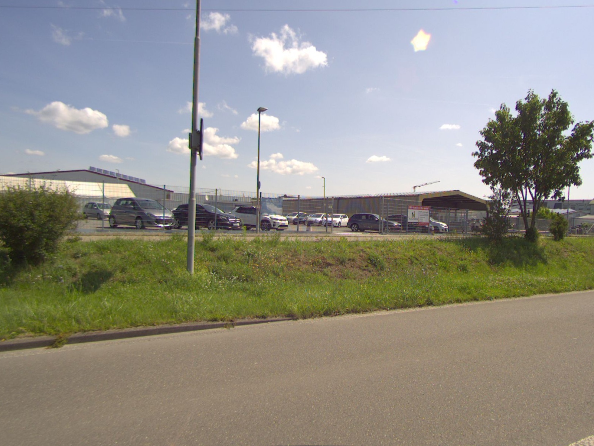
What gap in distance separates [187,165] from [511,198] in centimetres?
1328

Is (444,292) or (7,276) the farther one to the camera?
(444,292)

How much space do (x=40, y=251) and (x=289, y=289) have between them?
14.5 ft

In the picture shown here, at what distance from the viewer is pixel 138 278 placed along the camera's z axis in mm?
6842

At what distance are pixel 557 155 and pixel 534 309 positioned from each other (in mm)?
11271

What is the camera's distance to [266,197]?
20.4 metres

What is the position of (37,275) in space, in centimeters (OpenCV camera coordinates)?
(-428, 84, 623)

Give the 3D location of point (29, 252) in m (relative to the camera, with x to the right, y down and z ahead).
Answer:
(-4.58, 0.50, 6.49)

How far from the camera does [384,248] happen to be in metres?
11.4

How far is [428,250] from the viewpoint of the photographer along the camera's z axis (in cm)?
1218

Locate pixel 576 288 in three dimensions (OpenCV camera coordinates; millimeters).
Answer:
(6982, 1560, 8800)

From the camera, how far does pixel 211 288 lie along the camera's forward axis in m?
7.10

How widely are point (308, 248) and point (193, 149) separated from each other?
4.25 m

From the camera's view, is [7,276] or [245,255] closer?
[7,276]

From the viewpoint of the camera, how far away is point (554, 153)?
579 inches

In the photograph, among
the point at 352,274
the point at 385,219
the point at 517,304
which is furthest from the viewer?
the point at 385,219

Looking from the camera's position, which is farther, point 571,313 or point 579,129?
point 579,129

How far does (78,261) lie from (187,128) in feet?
10.2

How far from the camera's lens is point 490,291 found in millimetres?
7709

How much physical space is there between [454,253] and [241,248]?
7.59 m

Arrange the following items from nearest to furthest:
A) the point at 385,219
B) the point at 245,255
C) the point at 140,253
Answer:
1. the point at 140,253
2. the point at 245,255
3. the point at 385,219

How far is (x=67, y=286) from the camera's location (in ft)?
19.3

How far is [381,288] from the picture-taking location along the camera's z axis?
747cm
